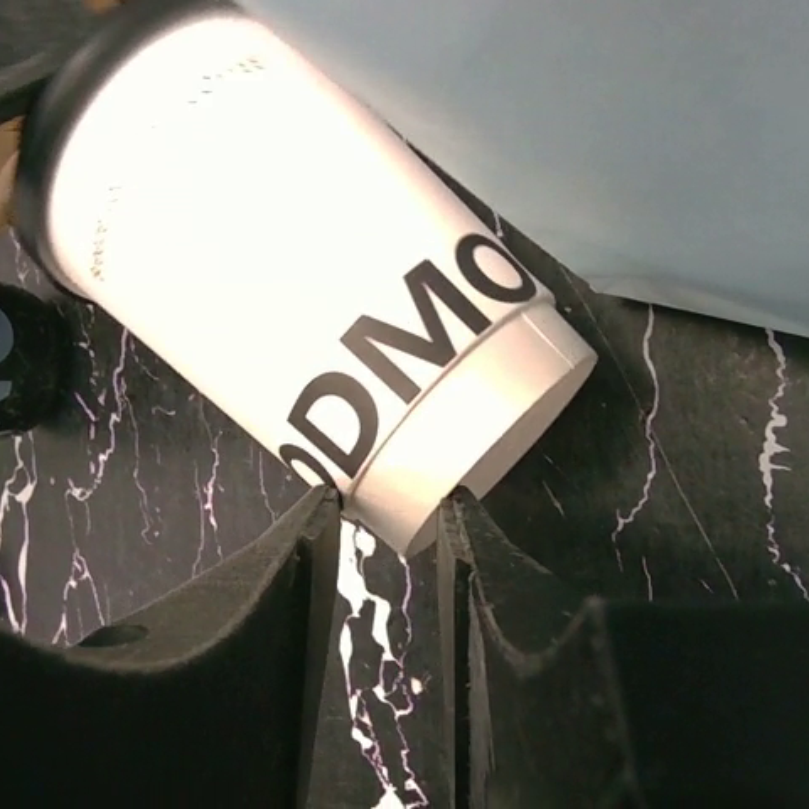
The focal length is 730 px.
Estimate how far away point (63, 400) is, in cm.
31.3
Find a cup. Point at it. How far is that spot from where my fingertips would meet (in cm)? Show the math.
Where the fingertips would meet: at (384, 498), depth ≈ 14.9 cm
Cup: at (299, 304), depth ≈ 14.2 cm
Ahead = object depth - fingertip depth = 14.2 - 14.9 = -0.7 cm
Right of the fingertips ≈ -1.6 cm
Down from the fingertips ≈ -3.8 cm
Total distance = sqrt(ahead^2 + right^2 + down^2) = sqrt((-0.7)^2 + (-1.6)^2 + (-3.8)^2) = 4.2 cm
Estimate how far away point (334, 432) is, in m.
0.14
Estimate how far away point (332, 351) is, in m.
0.14
